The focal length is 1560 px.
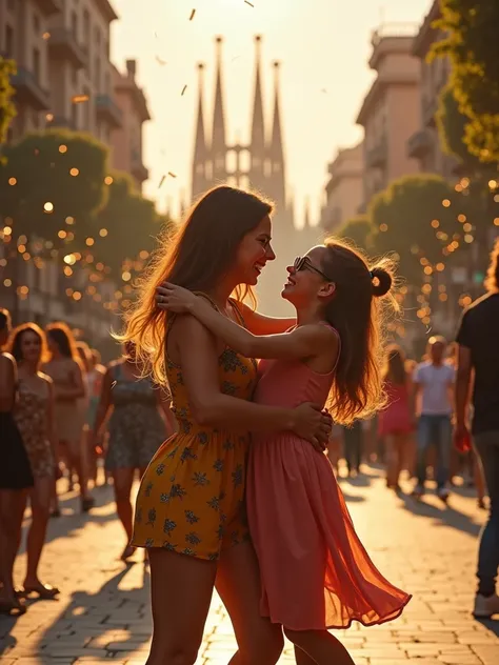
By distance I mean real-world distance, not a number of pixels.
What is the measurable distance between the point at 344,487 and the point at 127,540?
10.1m

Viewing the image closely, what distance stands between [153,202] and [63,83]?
7792 mm

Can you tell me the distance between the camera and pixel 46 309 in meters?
63.6

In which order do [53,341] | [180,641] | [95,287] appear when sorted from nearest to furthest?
[180,641] < [53,341] < [95,287]

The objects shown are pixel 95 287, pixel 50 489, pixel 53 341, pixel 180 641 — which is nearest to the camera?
pixel 180 641

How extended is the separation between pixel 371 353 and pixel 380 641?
3.26 metres

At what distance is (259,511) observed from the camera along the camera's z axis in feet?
15.7

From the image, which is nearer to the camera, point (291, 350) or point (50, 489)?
point (291, 350)

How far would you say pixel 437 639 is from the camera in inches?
312

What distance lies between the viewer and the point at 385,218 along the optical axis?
68.4 m

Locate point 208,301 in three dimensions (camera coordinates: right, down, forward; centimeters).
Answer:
(-13, -10, 483)

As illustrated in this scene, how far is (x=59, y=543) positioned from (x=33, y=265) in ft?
156

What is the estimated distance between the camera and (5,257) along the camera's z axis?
46.4m

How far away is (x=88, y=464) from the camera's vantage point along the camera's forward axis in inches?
818

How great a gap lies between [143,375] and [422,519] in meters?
10.7

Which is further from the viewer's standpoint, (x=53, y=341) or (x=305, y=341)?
(x=53, y=341)

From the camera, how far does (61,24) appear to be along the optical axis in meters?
67.6

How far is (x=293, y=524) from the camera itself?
4762 millimetres

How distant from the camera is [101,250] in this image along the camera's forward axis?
70.2 m

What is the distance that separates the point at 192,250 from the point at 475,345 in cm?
454

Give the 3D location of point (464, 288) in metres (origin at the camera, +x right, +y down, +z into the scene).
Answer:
(9.37, -1.90, 67.75)

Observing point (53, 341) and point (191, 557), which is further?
point (53, 341)

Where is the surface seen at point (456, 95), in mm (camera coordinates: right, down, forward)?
(3394, -3895, 25547)
